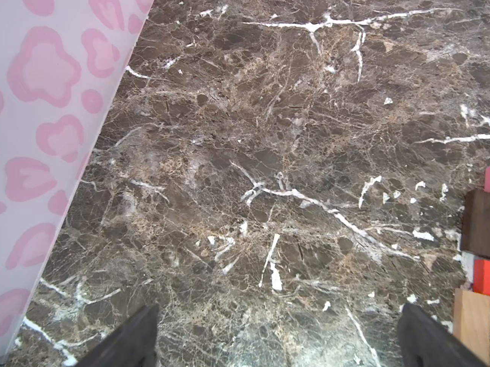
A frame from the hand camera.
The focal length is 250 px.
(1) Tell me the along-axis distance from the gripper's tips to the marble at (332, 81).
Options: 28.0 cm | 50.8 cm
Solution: 28.0 cm
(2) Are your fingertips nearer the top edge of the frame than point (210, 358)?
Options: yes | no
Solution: yes
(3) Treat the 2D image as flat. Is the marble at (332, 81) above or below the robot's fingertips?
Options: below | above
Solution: above
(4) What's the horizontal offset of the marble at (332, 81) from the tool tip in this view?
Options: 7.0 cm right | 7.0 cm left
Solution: 7.0 cm right
